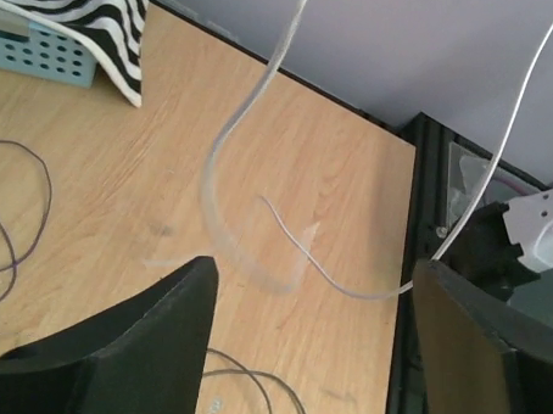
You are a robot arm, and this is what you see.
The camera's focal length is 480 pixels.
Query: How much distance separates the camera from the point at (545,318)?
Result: 0.615 m
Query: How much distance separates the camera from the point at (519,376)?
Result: 0.062 m
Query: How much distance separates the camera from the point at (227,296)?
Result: 0.467 m
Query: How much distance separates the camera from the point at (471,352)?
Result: 0.082 m
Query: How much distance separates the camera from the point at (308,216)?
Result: 0.557 m
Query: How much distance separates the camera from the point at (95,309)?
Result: 0.415 m
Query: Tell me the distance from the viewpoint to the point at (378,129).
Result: 0.689 m
